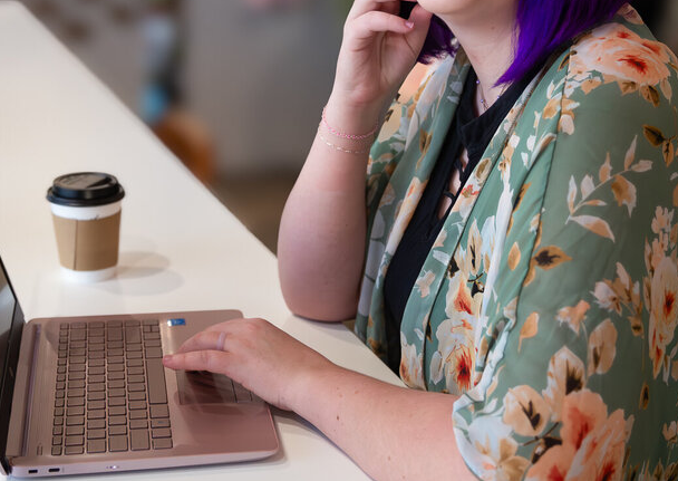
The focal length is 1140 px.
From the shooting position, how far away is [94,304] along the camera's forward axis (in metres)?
1.27

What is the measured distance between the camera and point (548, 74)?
3.51 feet

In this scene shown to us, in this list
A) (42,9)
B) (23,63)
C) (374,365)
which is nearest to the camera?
(374,365)

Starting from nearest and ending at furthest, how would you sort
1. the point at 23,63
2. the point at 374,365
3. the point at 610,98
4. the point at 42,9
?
the point at 610,98 < the point at 374,365 < the point at 23,63 < the point at 42,9

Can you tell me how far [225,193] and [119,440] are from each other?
3270mm

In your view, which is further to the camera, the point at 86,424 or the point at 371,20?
the point at 371,20

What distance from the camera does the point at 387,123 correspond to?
1391 mm

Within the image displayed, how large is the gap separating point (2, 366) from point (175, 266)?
0.35 meters

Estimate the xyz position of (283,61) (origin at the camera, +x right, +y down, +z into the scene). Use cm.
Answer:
(-21, -68, 428)

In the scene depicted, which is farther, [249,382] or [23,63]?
[23,63]

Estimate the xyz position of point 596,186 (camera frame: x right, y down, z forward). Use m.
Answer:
(0.21, -0.04, 0.92)

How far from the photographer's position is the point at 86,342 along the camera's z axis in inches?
46.1

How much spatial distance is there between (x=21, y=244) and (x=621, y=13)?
2.54 feet

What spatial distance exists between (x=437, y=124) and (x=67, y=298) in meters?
0.46

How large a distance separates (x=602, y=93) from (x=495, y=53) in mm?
226

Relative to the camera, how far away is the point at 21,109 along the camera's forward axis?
6.41 feet

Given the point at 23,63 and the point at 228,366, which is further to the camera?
the point at 23,63

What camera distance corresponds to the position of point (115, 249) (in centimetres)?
134

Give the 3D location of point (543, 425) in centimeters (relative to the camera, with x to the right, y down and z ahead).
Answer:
(15, 14, 86)

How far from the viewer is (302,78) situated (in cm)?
431

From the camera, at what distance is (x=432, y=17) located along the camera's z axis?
1330 mm

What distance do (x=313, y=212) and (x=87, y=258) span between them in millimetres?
265

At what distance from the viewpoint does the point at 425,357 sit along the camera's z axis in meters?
1.18
